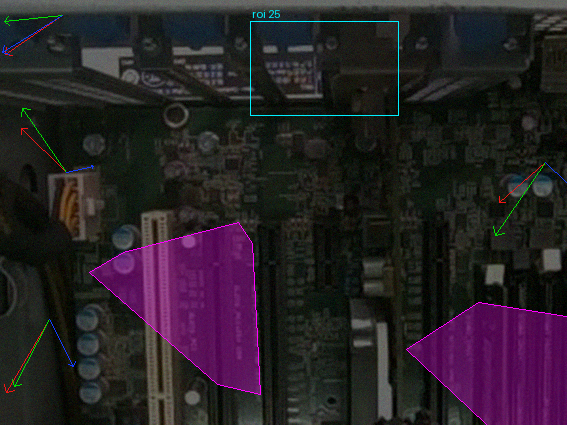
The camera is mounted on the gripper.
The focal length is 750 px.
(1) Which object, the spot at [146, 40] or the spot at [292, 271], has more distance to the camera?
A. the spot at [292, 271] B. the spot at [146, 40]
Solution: A
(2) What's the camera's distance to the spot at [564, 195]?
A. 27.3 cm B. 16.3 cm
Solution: A
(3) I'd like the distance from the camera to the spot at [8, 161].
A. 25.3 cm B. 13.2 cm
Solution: A
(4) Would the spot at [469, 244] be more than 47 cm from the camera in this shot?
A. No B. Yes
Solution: A
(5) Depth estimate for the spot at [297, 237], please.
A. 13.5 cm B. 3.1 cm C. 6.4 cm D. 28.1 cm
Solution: D
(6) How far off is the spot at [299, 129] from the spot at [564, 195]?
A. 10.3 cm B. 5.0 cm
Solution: A
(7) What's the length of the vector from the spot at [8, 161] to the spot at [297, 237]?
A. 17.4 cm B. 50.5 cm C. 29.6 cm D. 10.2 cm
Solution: D
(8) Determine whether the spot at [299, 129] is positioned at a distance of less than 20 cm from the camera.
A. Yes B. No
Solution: B
